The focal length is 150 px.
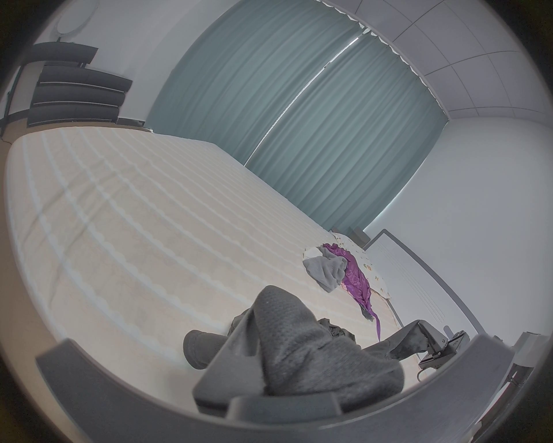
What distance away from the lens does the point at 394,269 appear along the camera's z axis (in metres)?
1.089

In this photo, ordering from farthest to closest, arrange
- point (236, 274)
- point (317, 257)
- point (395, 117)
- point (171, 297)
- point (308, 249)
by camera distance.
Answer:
point (395, 117)
point (308, 249)
point (317, 257)
point (236, 274)
point (171, 297)

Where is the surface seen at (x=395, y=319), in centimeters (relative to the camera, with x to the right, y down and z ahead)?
(85.5, 70.5, 77.0)

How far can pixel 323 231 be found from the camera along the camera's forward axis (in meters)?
1.354

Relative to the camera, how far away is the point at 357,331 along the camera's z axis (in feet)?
1.442

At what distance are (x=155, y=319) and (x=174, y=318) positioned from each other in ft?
0.094

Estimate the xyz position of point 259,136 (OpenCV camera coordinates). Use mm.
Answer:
(-180, -934, 1507)

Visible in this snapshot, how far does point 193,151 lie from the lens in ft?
2.547

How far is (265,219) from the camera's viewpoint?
27.29 inches

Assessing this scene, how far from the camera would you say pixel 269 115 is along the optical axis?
140.8 cm

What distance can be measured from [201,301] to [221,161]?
0.974m

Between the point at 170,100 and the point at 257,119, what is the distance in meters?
1.238

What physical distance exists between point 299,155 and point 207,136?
3.625 ft

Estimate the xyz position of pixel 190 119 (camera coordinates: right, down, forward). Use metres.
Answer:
(-1.044, -1.243, 1.444)

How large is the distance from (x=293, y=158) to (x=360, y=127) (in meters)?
0.859

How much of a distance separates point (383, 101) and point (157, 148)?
7.185 feet

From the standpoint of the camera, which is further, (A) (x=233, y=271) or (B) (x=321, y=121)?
(B) (x=321, y=121)

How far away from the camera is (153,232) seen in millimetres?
254

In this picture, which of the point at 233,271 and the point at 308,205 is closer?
the point at 233,271

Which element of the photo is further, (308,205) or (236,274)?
(308,205)

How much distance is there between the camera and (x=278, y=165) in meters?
1.624

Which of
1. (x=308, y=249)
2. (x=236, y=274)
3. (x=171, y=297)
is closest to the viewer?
(x=171, y=297)

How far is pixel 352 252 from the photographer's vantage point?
3.859 ft
